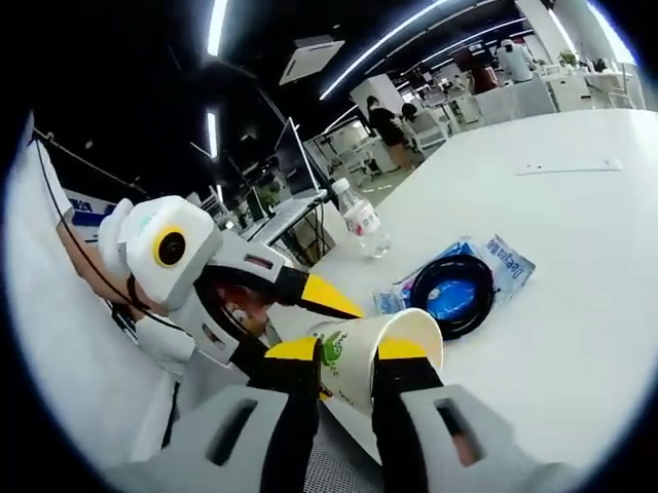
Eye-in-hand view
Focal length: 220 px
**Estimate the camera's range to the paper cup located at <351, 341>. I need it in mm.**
100 mm.

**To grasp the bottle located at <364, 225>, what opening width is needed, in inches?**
2 in.

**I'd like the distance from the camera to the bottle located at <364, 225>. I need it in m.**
0.41 m.

